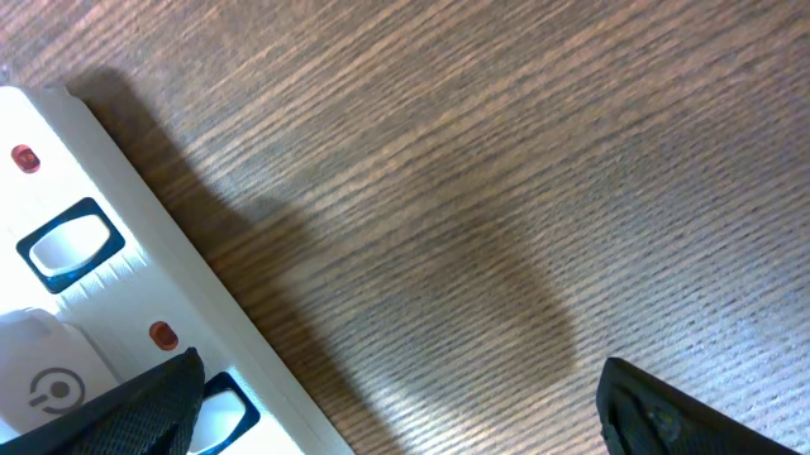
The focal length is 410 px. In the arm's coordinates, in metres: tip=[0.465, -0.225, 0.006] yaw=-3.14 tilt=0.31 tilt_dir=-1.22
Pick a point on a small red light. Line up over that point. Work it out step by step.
Small red light: pixel (27, 159)
Spot straight below the gripper: (408, 342)
Error right in the picture ≈ -0.091 m
Error up in the picture ≈ 0.049 m
Picture right, in the arm's axes = (cos(yaw), sin(yaw)) = (cos(-3.14), sin(-3.14)) = (-1.000, -0.002)
Picture up, in the arm's axes = (-sin(yaw), cos(yaw)) = (0.002, -1.000)
Move = error right * picture right + error up * picture up = -0.091 * (-1.000, -0.002) + 0.049 * (0.002, -1.000) = (0.091, -0.049) m
Target = tip + move = (0.465, -0.225) + (0.091, -0.049) = (0.556, -0.274) m
Length of the move = sqrt(0.091^2 + (-0.049)^2) = 0.103 m
Already lined up (within 0.02 m)? 0.103 >= 0.02, so no
